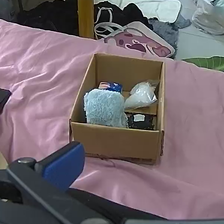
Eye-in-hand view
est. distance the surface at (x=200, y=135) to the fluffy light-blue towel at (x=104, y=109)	0.22 meters.
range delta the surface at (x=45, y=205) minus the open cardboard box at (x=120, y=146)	-0.39 meters.
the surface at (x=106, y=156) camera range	0.50 meters.
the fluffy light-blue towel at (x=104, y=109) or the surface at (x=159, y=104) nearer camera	The fluffy light-blue towel at (x=104, y=109).
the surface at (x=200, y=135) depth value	0.55 meters.
